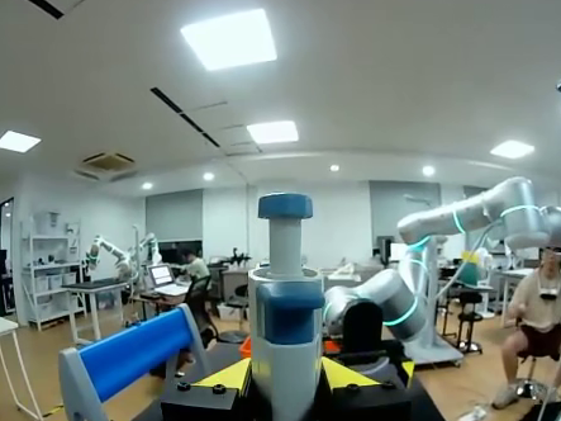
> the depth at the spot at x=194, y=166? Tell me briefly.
Measured from the camera, the spot at x=194, y=166 is 4.337 metres away.
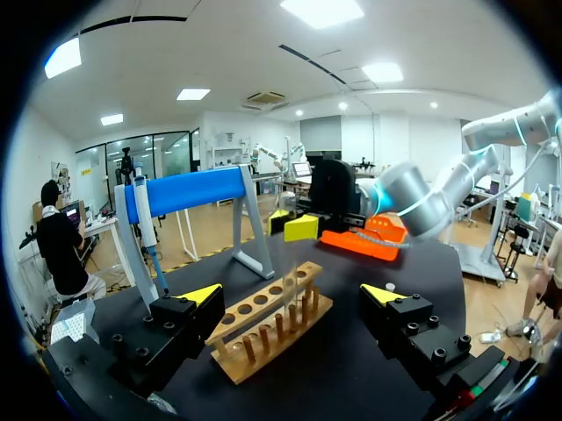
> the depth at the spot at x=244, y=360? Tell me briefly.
Measured from the camera, the spot at x=244, y=360 is 0.213 metres away.
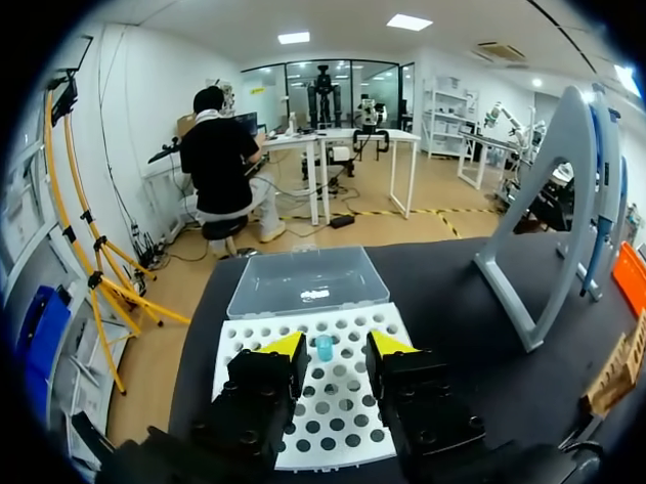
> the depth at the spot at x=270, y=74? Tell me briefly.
Measured from the camera, the spot at x=270, y=74 is 4.073 metres away.
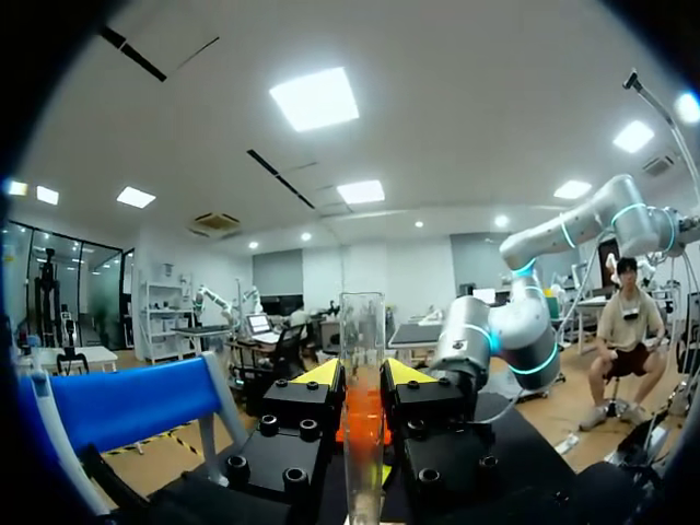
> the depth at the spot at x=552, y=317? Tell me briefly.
Measured from the camera, the spot at x=552, y=317 is 1.840 metres away.
